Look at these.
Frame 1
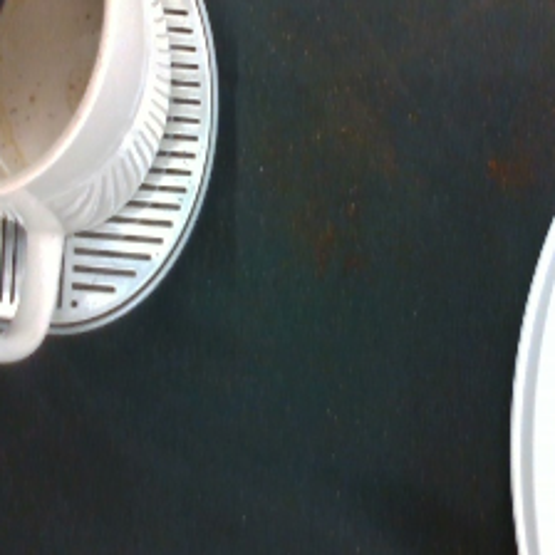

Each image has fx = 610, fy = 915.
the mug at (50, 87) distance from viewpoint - 28.8cm
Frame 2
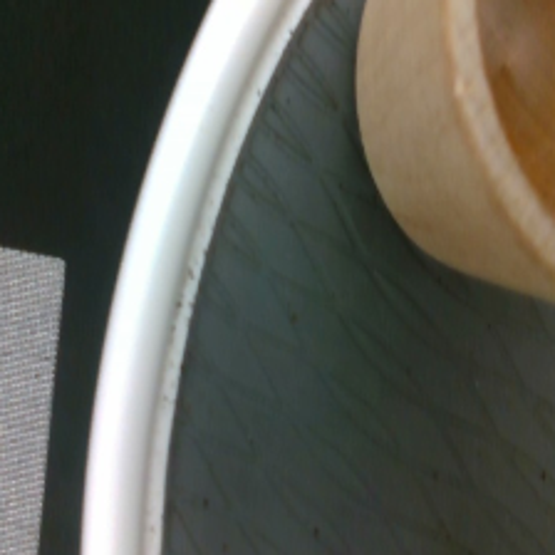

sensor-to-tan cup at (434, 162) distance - 8.9cm
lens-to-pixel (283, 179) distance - 14.3cm
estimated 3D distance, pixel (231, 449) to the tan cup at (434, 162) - 7.4cm
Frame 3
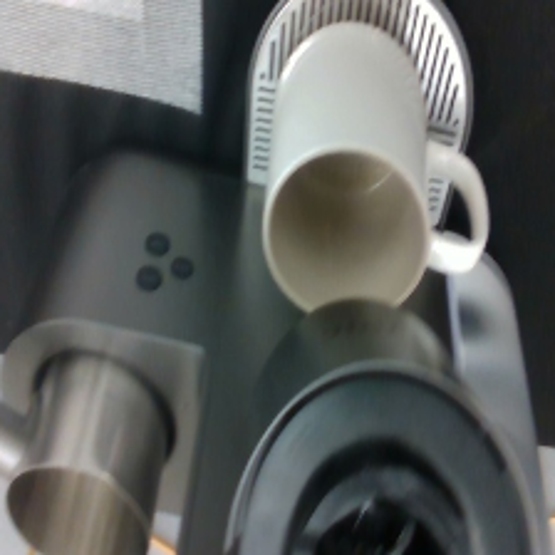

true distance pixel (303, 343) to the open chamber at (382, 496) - 5.5cm
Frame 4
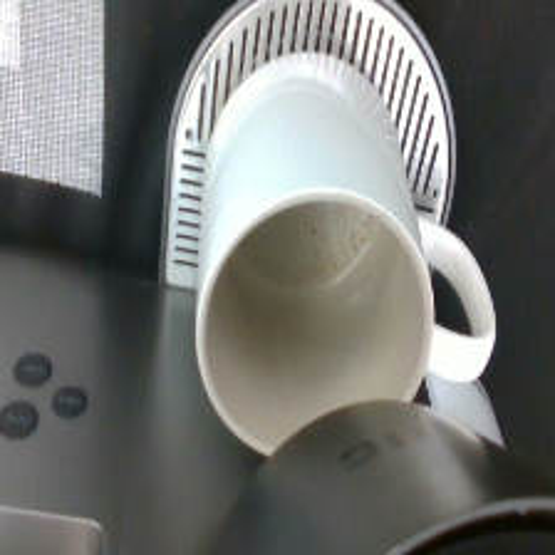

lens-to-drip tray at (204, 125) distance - 30.1cm
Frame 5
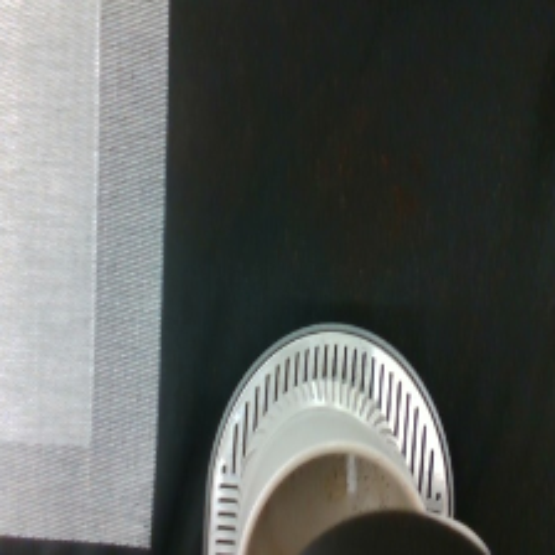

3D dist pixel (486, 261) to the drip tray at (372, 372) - 9.0cm
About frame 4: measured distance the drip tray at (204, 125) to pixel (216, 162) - 2.9cm
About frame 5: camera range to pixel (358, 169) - 38.4cm
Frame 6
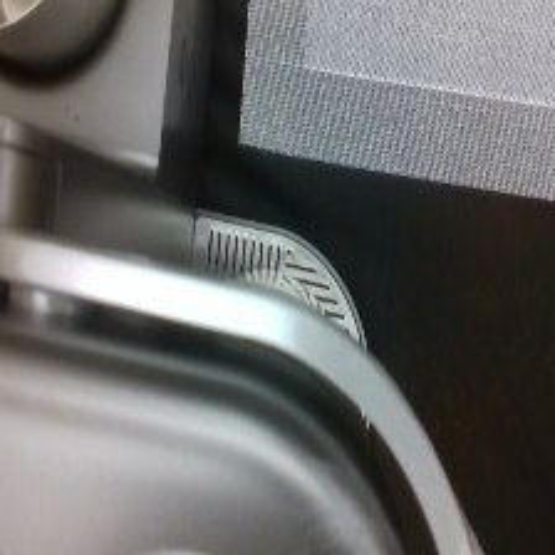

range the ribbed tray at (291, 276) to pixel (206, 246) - 5.8cm
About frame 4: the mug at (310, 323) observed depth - 31.6cm
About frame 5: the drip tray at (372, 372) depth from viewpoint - 36.7cm
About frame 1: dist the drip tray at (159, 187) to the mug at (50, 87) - 5.8cm
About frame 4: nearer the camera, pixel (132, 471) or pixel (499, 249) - pixel (132, 471)
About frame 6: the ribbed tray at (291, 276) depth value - 40.2cm
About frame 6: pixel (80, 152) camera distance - 19.7cm
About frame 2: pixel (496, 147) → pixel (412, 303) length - 7.1cm
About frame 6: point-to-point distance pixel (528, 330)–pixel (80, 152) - 32.8cm
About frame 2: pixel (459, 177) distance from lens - 8.3cm
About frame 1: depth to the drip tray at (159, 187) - 29.4cm
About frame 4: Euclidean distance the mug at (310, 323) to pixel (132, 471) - 10.4cm
